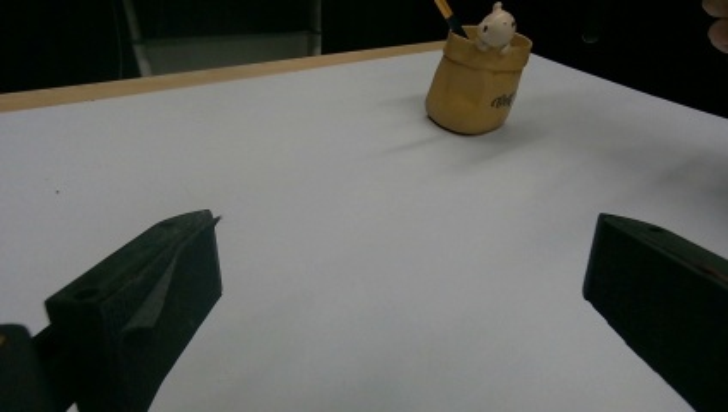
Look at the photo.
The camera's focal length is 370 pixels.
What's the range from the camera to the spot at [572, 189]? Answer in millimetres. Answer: 288 millimetres
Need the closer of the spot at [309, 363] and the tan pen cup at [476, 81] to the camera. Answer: the spot at [309, 363]
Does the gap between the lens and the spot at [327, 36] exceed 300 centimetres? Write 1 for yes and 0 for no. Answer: 0
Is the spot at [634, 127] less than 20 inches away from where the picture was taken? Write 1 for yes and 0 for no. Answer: 1
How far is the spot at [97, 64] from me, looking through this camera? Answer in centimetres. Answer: 137.6 centimetres
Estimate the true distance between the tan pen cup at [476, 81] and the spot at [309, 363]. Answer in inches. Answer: 10.1 inches
